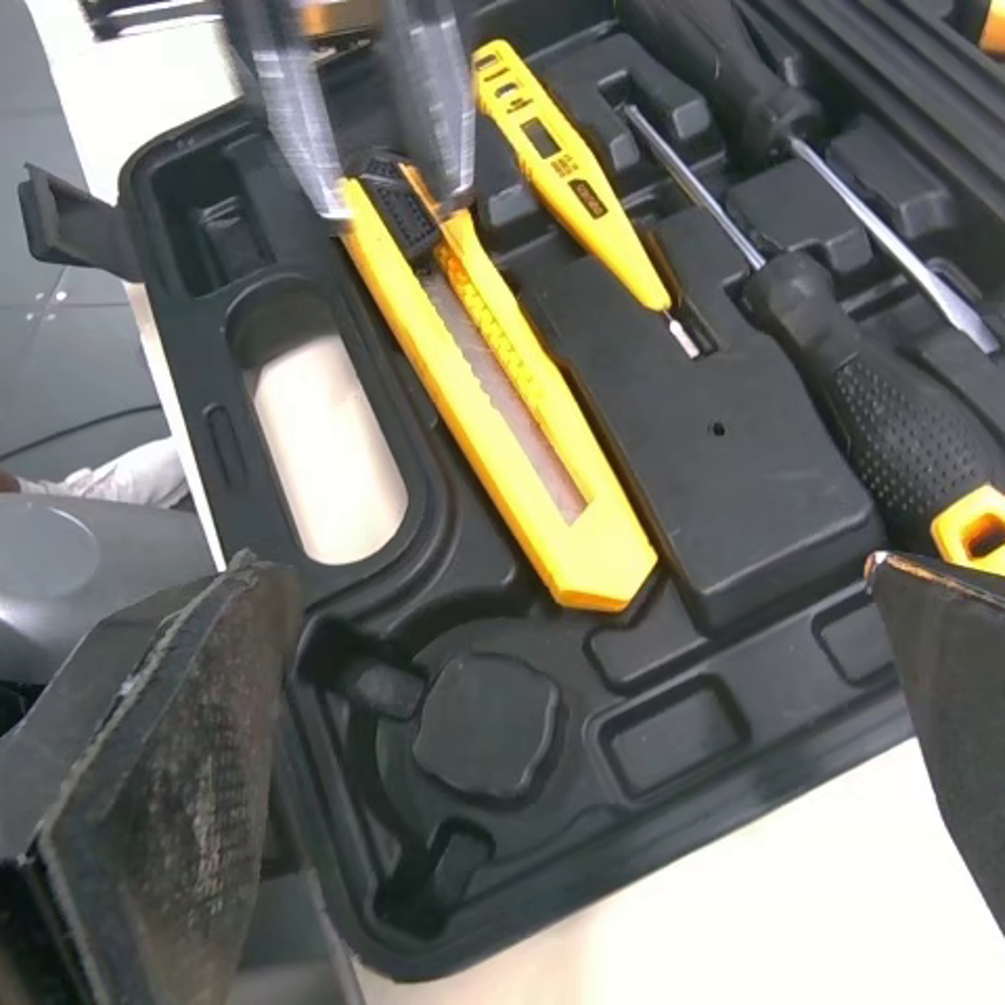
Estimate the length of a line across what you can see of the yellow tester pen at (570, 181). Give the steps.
Real span ≈ 1.7 cm
Endpoints: (543, 202), (597, 162)
Span in the image = √((597 - 543)² + (202 - 162)²) = 67 px
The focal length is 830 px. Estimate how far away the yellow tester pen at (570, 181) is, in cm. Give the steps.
Distance from the camera = focal length · real span / span in the image = 830 · 1.7 / 67 = 21.1 cm
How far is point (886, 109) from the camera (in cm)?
19.2
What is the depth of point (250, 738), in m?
0.081
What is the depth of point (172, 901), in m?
0.063
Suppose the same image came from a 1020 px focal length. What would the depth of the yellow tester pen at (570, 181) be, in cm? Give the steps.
Distance from the camera = focal length · real span / span in the image = 1020 · 1.7 / 67 = 25.9 cm
